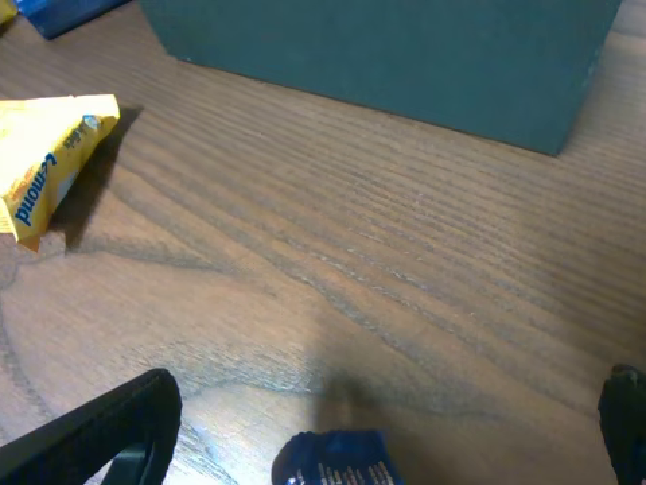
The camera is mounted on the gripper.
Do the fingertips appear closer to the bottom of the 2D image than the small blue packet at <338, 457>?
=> No.
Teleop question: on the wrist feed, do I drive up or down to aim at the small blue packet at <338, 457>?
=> Down.
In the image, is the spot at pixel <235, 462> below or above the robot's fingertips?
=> Below.
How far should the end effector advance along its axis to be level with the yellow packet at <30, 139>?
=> About 10.4 centimetres.
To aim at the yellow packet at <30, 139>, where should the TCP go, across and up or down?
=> 14.5 centimetres left; 3.6 centimetres up.
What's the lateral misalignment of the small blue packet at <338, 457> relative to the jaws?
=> 1.3 centimetres left.
